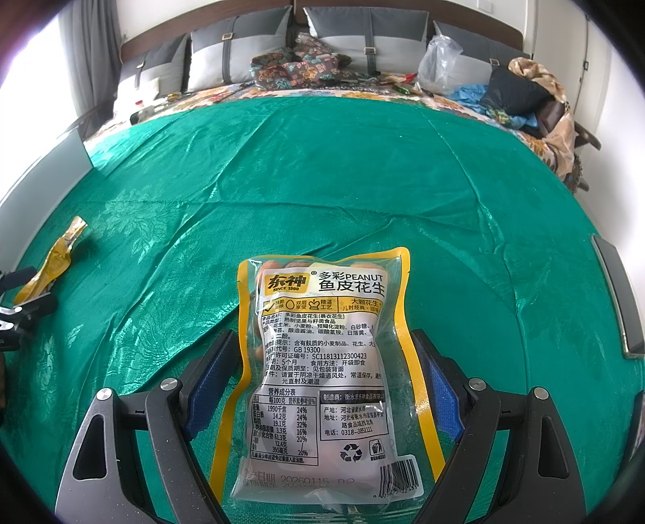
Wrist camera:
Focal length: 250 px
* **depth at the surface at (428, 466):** 73 millimeters
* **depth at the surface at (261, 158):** 226 millimeters
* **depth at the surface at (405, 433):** 84 millimeters
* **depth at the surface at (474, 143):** 273 millimeters
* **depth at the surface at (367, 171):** 205 millimeters
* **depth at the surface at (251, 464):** 63 millimeters
